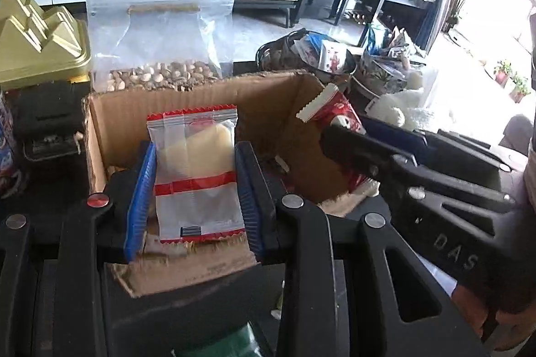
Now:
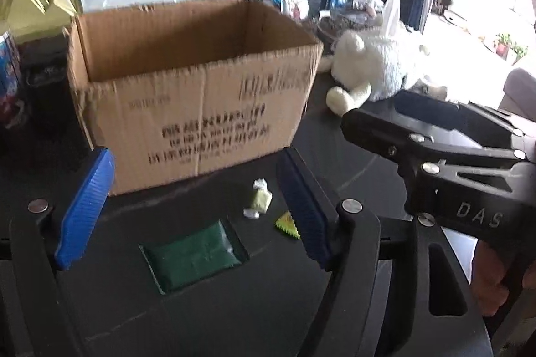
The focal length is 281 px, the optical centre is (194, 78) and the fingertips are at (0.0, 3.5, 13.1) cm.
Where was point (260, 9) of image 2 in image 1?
[312, 85]
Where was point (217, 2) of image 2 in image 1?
[267, 79]
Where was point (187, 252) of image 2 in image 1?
[217, 355]
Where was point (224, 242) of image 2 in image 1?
[252, 344]
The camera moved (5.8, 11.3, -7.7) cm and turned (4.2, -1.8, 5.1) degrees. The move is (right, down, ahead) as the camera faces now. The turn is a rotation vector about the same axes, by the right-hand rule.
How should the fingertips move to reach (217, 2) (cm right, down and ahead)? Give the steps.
In image 1: (267, 79)
Lens distortion: small
Corrected for the turn = (267, 79) rotated by (-4.2, 1.8, -5.1) degrees = (277, 93)
Parallax in y = 93 - 2 = 91 px
Pixels from centre = 93 - 78 = 15 px
Depth = (focal length * move down - pixels from centre * move ahead) / parallax = (281 * 11.3 - 15 * (-7.7)) / 91 = (3175.3 - (-115.5)) / 91 = 3290.8 / 91 = 36.2 cm
Right of the camera ~ 3.0 cm
Down from the camera ~ -10.1 cm
Offset = (right, down, depth) - fingertips = (3.0, -10.1, 36.2) - (0.0, 3.5, 13.1) = (3.0, -13.6, 23.1) cm
Would the fingertips close on that exact spot? no
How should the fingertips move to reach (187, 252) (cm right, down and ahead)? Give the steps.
In image 1: (217, 355)
Lens distortion: too large to triangulate
Depth by eye ~ 22.3 cm
Right of the camera ~ -0.6 cm
Down from the camera ~ 16.1 cm
Offset = (right, down, depth) - fingertips = (-0.6, 16.1, 22.3) - (0.0, 3.5, 13.1) = (-0.6, 12.6, 9.2) cm
Would the fingertips close on that exact spot? no
